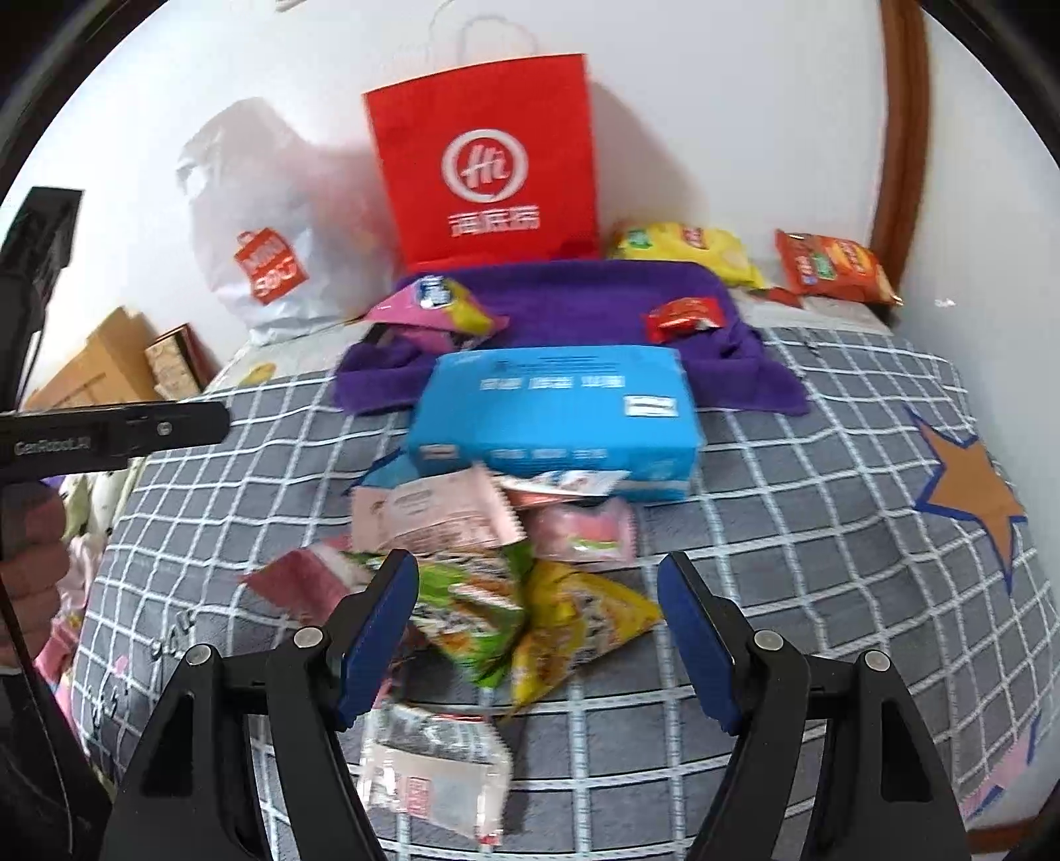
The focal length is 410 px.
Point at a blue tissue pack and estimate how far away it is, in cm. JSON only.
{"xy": [556, 417], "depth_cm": 20.9}
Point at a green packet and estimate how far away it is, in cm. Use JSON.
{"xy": [477, 609], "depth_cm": 15.2}
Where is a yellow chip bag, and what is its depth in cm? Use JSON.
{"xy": [682, 254], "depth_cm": 41.1}
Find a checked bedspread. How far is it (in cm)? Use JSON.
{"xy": [795, 530], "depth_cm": 20.5}
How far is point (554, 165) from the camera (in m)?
0.336
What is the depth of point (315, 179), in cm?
33.1
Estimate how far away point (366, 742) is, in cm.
13.5
